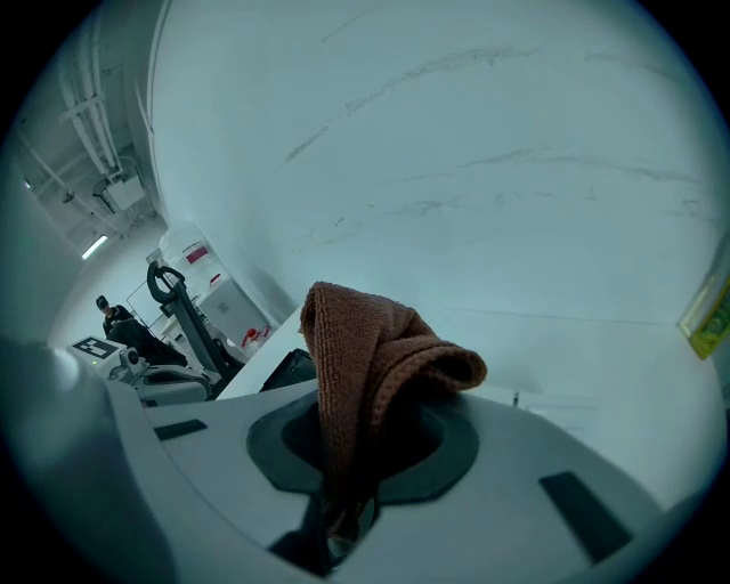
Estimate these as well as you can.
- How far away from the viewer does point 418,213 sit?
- 0.20 m
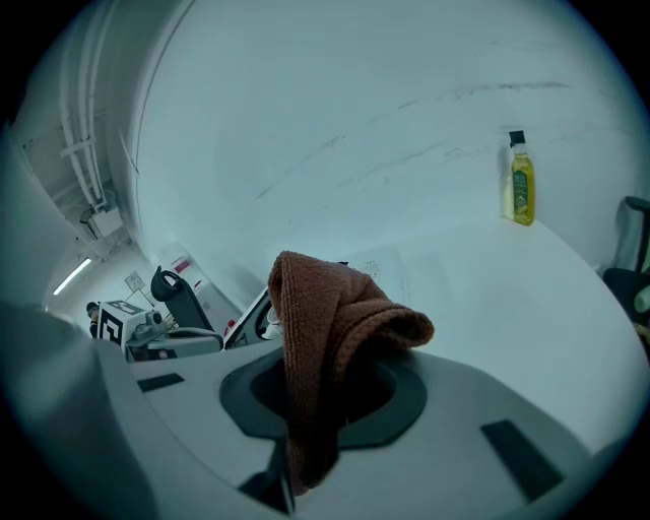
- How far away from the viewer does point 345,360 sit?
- 0.06 m
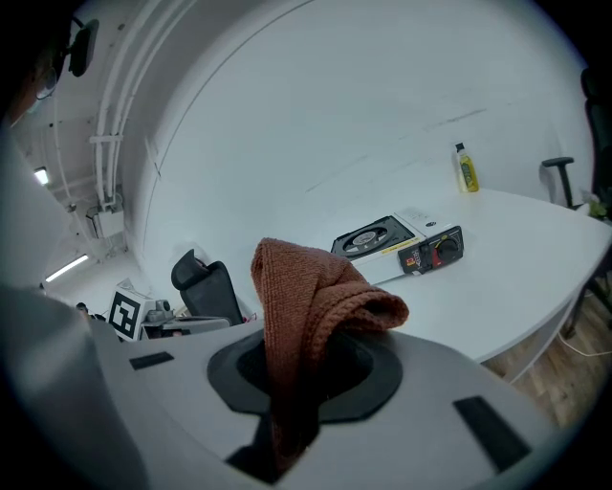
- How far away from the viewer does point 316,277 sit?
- 0.08 m
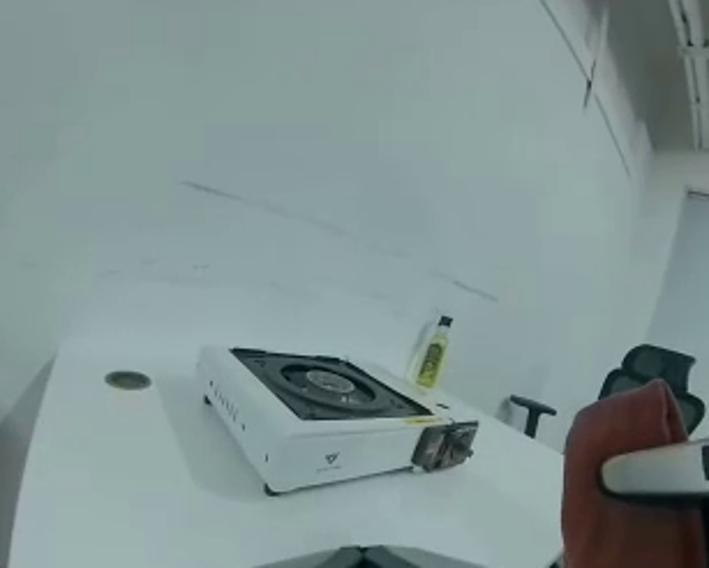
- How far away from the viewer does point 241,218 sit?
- 0.64 m
